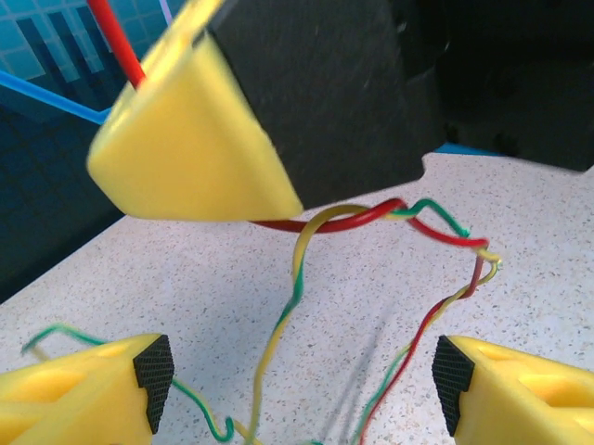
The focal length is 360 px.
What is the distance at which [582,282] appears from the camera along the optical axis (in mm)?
322

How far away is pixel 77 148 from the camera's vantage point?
0.546m

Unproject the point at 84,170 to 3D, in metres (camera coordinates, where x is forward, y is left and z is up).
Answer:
(0.560, 0.332, 0.081)

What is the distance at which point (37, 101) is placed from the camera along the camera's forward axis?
49.3cm

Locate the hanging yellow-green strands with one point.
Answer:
(278, 324)

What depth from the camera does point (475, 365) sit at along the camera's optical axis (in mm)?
73

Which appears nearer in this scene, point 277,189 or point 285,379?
point 277,189

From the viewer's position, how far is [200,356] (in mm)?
339

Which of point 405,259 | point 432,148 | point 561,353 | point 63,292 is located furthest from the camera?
point 63,292

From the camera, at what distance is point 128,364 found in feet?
0.243

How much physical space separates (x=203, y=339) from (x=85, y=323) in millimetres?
157

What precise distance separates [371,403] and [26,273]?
509mm

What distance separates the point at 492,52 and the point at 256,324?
1.072 feet

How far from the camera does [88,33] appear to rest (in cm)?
53.5

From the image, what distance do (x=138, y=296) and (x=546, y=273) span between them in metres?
0.435

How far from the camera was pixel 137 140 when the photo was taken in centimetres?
6.3

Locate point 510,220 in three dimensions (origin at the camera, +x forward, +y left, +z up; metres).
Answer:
(0.407, -0.243, 0.002)

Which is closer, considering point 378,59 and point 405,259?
point 378,59
